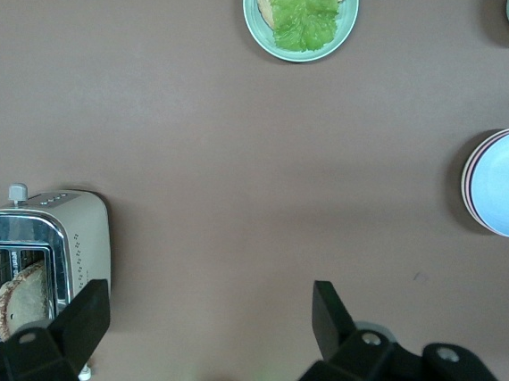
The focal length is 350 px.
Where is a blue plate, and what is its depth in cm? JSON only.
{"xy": [494, 171], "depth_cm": 62.7}
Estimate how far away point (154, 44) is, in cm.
62.6
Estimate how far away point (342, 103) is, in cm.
63.7
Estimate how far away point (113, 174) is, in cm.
65.4
